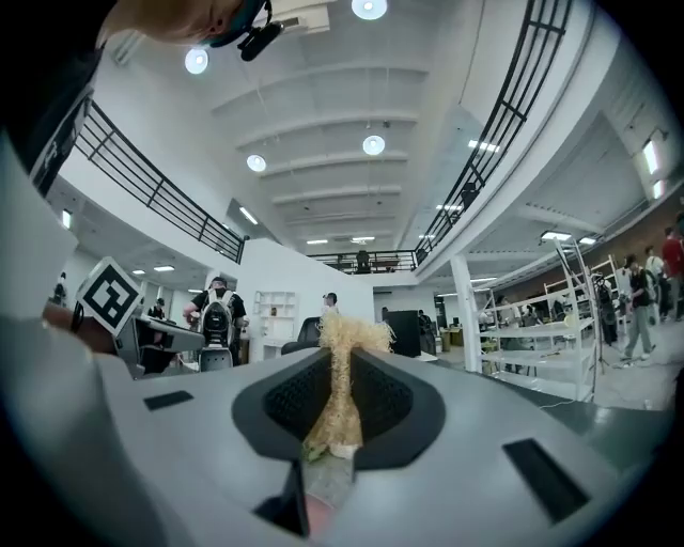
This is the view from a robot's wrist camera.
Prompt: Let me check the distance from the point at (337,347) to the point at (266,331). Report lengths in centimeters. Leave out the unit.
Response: 408

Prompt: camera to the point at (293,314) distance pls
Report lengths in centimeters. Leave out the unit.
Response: 358

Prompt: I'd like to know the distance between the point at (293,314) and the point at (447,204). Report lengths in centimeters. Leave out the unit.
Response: 449

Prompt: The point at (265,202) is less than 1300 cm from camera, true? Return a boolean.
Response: True

